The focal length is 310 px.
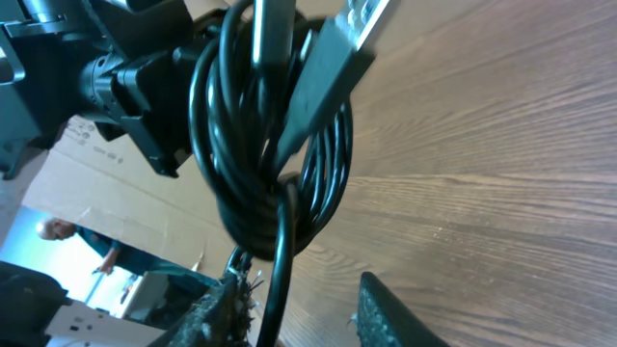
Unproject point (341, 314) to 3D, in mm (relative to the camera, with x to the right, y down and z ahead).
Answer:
(57, 228, 499)

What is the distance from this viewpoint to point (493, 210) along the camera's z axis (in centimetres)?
37.7

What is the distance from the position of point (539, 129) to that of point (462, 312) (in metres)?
0.239

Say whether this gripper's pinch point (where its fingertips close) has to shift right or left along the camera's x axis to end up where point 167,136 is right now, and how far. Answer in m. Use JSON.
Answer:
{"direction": "left", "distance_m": 0.073}

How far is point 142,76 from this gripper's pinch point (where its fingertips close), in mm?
116

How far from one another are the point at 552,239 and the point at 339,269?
0.326 metres

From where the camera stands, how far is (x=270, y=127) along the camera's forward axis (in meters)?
0.097

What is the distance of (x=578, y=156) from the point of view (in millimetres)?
328

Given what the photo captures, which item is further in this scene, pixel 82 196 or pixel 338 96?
pixel 82 196

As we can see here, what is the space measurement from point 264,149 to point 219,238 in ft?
3.029

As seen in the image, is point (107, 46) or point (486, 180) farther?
point (486, 180)

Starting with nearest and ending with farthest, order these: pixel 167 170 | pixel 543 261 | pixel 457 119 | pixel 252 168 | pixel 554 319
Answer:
pixel 252 168
pixel 167 170
pixel 554 319
pixel 543 261
pixel 457 119

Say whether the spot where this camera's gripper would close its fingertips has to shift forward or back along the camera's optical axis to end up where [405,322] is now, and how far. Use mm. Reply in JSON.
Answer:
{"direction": "back", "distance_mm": 32}

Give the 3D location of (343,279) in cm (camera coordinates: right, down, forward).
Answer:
(6.4, 18.3, 53.6)

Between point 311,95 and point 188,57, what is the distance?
9.6 cm

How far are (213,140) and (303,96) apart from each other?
30 millimetres

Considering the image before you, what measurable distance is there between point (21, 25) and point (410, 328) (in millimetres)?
257

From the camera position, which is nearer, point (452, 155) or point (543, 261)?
point (543, 261)

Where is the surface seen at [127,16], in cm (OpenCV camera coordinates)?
(-8.5, -7.4, 14.8)

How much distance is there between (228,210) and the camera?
4.03 inches

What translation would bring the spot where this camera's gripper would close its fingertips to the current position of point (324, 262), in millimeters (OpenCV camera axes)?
(36, 140, 508)

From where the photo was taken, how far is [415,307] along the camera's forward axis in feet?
1.303

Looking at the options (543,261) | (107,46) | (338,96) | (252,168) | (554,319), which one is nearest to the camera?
(338,96)

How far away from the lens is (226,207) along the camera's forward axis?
0.333ft

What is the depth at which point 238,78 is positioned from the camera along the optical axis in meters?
0.094

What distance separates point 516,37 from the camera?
483 millimetres

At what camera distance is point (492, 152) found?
0.417m
